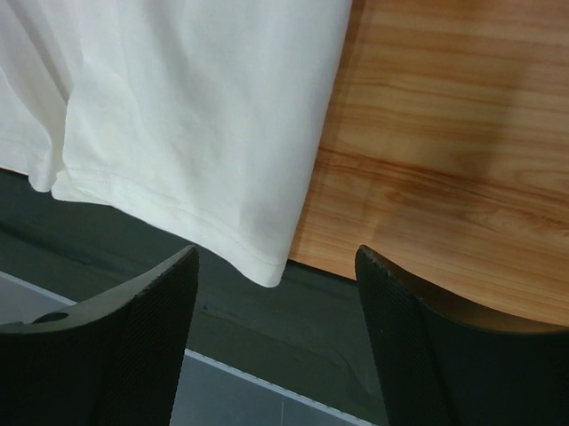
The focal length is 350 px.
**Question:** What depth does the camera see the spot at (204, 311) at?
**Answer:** 23.1 cm.

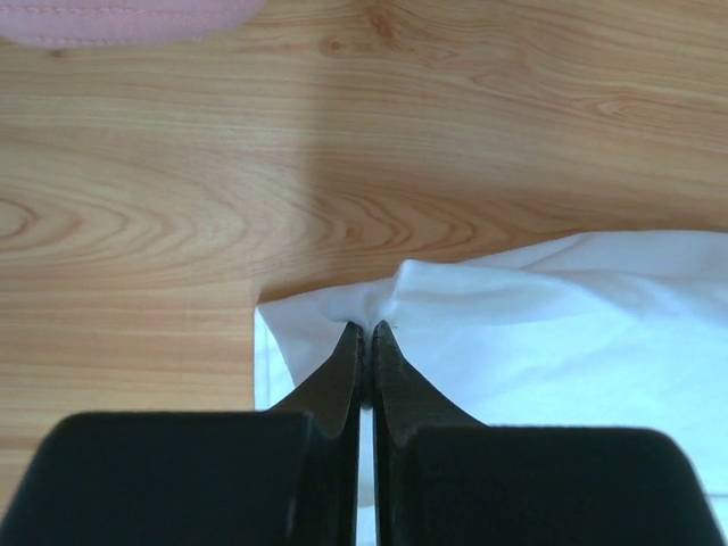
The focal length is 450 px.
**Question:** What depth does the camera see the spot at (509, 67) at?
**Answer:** 17.3 cm.

